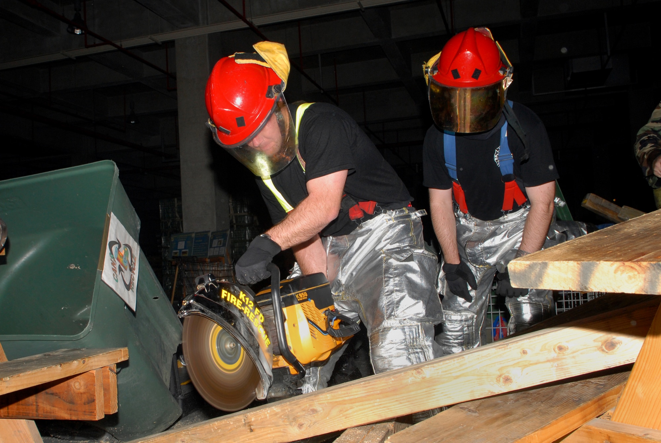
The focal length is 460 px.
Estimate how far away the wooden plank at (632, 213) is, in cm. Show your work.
Opposite edges: (622, 205), (644, 213)
True size ≈ 17.5 cm
Size in the image = √((644 − 622)² + (213 − 205)²) = 23 px
Depth = focal length × true size / size in the image = 460 × 17.5 / 23 = 350.0 cm
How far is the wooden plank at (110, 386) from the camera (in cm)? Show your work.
Opposite edges: (109, 365), (111, 414)
True size ≈ 17.1 cm
Size in the image = √((111 − 109)² + (414 − 365)²) = 49 px
Depth = focal length × true size / size in the image = 460 × 17.1 / 49 = 160.5 cm
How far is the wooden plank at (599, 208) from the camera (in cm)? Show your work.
Opposite edges: (582, 200), (622, 220)
True size ≈ 35.0 cm
Size in the image = √((622 − 582)² + (220 − 200)²) = 45 px
Depth = focal length × true size / size in the image = 460 × 35.0 / 45 = 357.8 cm
